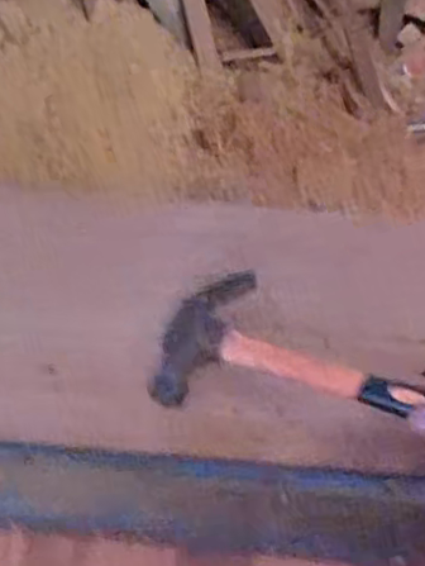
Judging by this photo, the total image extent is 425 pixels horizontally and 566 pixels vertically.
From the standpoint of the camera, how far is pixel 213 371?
1.849ft

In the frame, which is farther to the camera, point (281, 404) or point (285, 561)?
point (281, 404)

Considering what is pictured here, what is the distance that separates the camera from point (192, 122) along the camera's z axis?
158.2 centimetres

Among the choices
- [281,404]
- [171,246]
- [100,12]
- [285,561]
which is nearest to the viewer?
[285,561]

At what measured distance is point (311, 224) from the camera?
639 millimetres

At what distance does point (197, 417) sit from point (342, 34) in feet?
5.80

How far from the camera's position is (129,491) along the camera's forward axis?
1.682ft

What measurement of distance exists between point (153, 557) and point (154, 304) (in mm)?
187

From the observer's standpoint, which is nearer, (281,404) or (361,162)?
(281,404)

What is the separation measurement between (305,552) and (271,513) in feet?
0.11

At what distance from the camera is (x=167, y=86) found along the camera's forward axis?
164.5 centimetres

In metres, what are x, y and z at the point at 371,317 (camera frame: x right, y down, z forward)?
(0.116, 0.026, 0.599)

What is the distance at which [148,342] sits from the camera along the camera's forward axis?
576 millimetres

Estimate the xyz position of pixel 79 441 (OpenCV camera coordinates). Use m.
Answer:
(-0.090, 0.106, 0.535)

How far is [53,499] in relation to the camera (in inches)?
19.94

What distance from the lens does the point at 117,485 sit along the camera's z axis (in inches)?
20.24

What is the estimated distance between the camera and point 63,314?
59.0cm

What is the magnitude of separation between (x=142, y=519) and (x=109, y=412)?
8.3cm

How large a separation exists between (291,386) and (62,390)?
16.1 centimetres

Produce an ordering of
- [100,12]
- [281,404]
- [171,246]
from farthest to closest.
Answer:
[100,12], [171,246], [281,404]

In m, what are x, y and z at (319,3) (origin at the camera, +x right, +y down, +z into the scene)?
(0.260, -0.674, 2.111)

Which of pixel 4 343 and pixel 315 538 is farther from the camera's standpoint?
pixel 4 343

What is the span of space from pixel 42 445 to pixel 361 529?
216 mm
